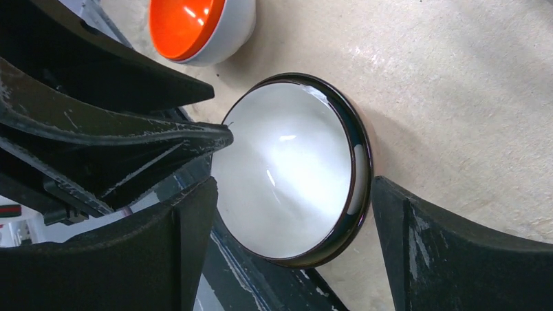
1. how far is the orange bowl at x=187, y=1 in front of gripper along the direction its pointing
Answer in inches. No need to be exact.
approx. 9 inches
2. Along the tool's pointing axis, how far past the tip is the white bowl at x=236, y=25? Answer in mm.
approx. 163 millimeters
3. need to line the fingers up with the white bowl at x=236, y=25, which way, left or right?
left
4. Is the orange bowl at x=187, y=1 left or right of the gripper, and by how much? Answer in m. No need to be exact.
0.11 meters left
